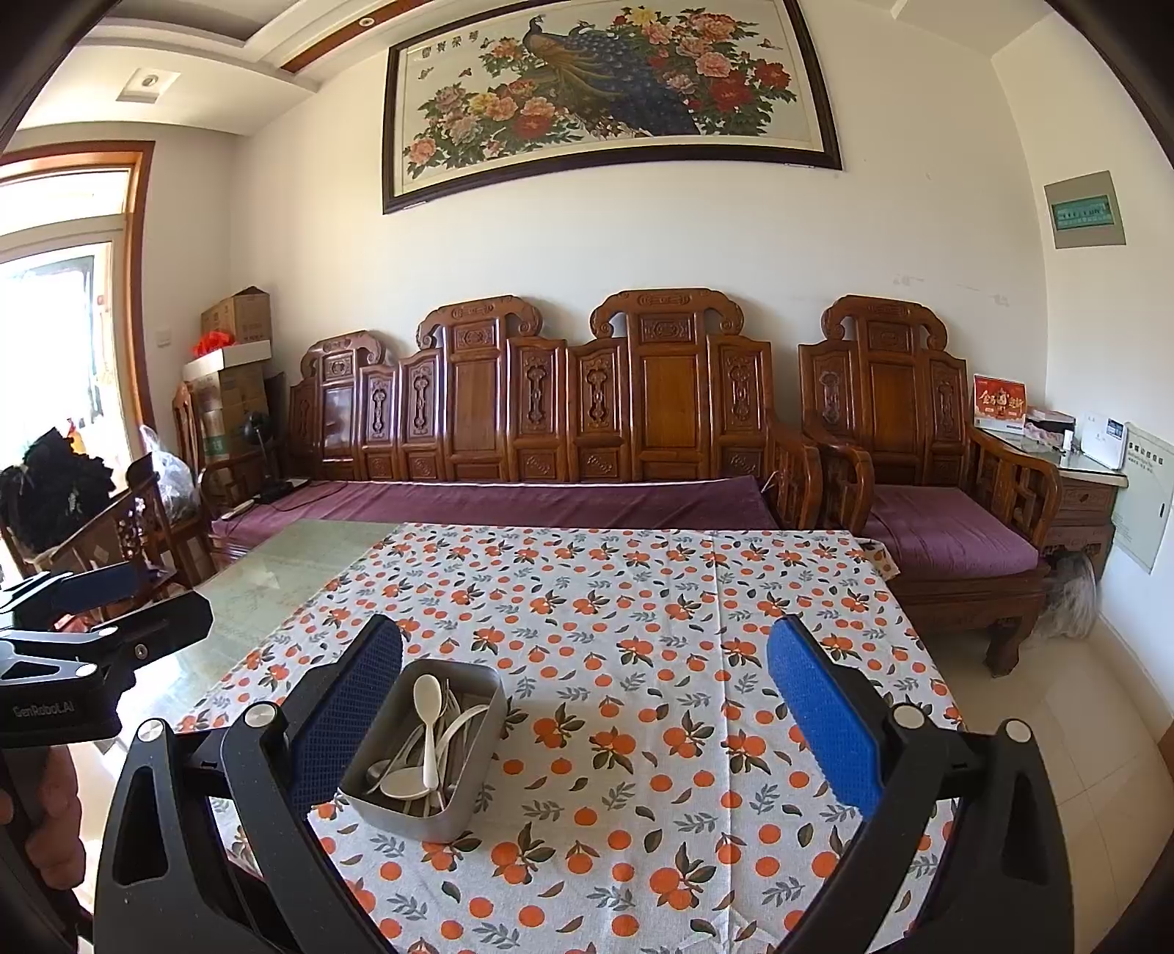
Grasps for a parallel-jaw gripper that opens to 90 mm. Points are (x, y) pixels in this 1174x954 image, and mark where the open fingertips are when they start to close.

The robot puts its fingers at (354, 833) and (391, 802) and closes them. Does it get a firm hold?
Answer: Yes

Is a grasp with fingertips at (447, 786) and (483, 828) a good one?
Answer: Yes

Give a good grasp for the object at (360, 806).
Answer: [[453, 774], [489, 809]]

